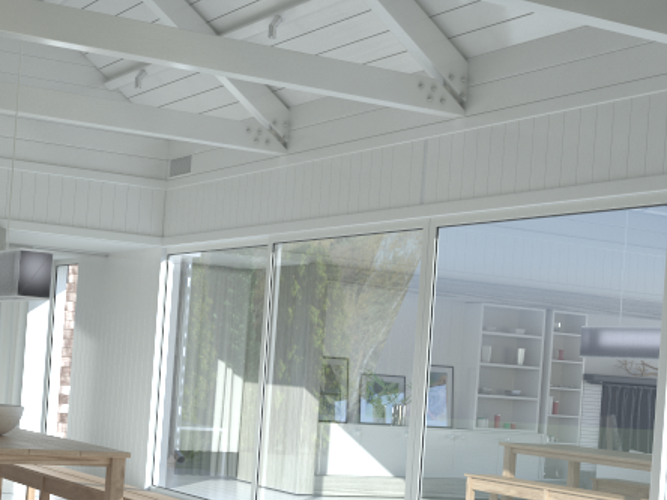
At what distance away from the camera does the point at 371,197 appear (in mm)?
10036

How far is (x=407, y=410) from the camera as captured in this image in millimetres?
9409

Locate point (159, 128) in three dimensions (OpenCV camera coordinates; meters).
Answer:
(-1.38, -0.96, 10.51)

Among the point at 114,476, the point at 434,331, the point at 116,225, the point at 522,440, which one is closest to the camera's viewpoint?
the point at 114,476

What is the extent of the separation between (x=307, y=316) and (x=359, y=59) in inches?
81.7

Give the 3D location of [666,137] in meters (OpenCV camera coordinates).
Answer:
(1.82, -0.61, 7.68)

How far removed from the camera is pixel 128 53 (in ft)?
25.8

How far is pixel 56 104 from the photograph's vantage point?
10040 mm

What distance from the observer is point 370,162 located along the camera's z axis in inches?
398

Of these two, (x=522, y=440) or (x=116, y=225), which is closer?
(x=522, y=440)

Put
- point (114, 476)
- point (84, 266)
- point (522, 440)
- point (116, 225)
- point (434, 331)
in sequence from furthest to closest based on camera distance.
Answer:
point (84, 266), point (116, 225), point (434, 331), point (522, 440), point (114, 476)

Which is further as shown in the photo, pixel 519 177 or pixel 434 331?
pixel 434 331

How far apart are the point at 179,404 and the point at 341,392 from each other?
2845mm

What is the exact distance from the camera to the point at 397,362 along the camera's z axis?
9.58 metres

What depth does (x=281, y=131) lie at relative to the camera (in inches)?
438

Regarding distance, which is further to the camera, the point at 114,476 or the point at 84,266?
the point at 84,266

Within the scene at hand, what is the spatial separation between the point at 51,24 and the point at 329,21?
9.06 feet

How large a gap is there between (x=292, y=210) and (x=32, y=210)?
2.80 meters

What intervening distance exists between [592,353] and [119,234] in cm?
600

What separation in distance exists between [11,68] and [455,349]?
550 centimetres

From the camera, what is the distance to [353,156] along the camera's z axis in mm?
10295

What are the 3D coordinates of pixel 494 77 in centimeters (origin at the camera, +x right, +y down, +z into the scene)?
(104, -112, 898)

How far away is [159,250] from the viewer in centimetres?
1304
